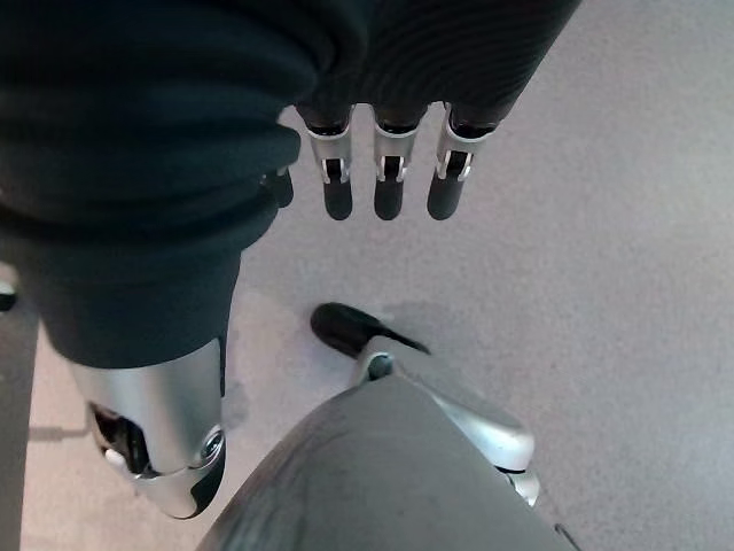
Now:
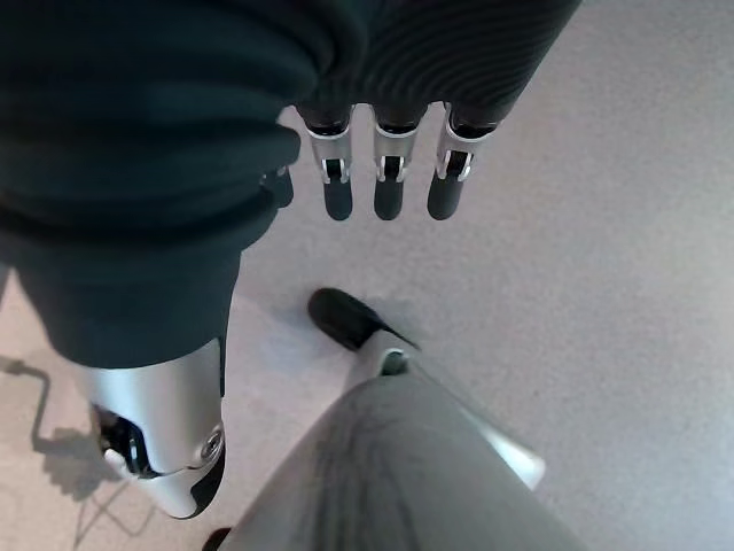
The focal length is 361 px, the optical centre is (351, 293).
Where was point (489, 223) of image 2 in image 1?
[469, 208]
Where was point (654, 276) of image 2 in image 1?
[648, 224]
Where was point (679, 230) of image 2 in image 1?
[664, 173]
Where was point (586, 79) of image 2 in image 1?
hidden
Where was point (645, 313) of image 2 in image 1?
[647, 264]
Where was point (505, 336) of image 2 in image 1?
[509, 316]
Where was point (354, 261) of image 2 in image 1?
[346, 272]
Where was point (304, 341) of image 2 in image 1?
[313, 359]
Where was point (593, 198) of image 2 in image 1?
[568, 161]
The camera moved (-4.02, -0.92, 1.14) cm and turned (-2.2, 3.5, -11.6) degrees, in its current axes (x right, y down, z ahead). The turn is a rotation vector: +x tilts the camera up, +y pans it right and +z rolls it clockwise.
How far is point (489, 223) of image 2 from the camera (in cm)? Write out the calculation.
Match in image 1: (469, 208)
Lens distortion: small
Without the rotation = (469, 208) rotated by (2.2, -3.5, 11.6) degrees = (462, 218)
Disparity in x = 462 - 489 = -27 px
Pixels from centre = 462 - 351 = 111 px
Depth = (focal length × move right - pixels from centre × move ahead) / disparity = (361 × (-4.02) - 111 × 1.14) / (-27) = (-1451.22 - 126.54) / (-27) = -1577.76 / (-27) = 58.4 cm
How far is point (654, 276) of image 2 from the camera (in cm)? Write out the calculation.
Match in image 1: (648, 224)
Lens distortion: small
Without the rotation = (648, 224) rotated by (2.2, -3.5, 11.6) degrees = (623, 270)
Disparity in x = 623 - 654 = -31 px
Pixels from centre = 623 - 351 = 272 px
Depth = (focal length × move right - pixels from centre × move ahead) / disparity = (361 × (-4.02) - 272 × 1.14) / (-31) = (-1451.22 - 310.08) / (-31) = -1761.3 / (-31) = 56.8 cm
